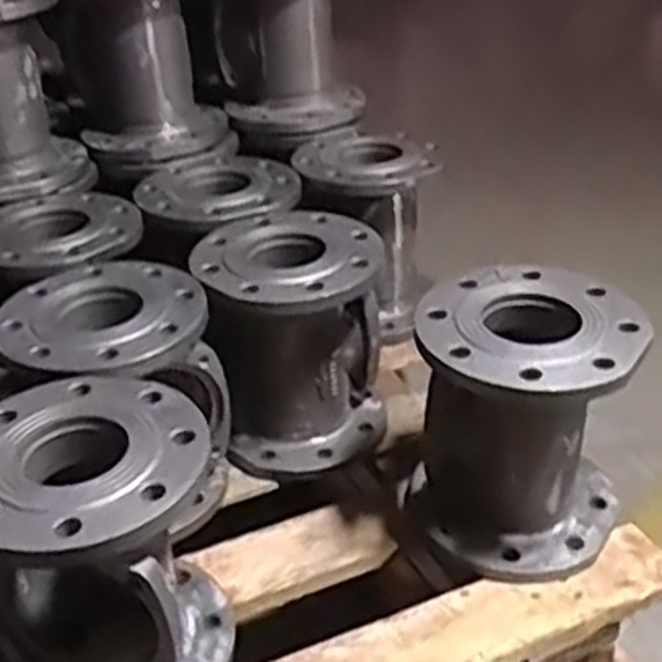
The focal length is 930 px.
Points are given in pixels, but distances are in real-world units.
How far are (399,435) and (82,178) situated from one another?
483 mm

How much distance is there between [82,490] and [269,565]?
0.888 ft

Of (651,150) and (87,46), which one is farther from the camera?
(651,150)

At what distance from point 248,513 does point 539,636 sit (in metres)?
0.309

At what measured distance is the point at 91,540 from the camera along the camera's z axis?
59.6 cm

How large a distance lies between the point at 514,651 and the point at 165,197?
0.595 m

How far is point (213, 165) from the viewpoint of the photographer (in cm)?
112.9

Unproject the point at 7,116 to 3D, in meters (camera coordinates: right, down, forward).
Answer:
(-0.365, -0.242, 1.032)

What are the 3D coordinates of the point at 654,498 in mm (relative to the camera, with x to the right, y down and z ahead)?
(404, 209, 1173)

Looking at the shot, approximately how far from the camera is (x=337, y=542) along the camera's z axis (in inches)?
35.24

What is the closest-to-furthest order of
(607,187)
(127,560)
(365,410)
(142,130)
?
(127,560)
(365,410)
(142,130)
(607,187)

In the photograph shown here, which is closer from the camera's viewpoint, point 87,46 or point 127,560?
point 127,560

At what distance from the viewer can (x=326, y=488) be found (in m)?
0.970

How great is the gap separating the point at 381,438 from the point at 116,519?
45.8 cm

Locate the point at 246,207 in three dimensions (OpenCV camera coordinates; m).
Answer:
(-0.092, -0.135, 1.009)

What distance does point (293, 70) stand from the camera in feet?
3.888

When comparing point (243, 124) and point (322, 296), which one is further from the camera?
point (243, 124)

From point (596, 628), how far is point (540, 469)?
0.150 metres

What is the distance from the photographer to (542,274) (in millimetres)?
852

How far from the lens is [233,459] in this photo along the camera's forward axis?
37.73 inches

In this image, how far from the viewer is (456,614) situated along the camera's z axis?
0.814m

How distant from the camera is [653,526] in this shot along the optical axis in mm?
1138

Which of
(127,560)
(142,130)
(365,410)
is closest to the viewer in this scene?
(127,560)
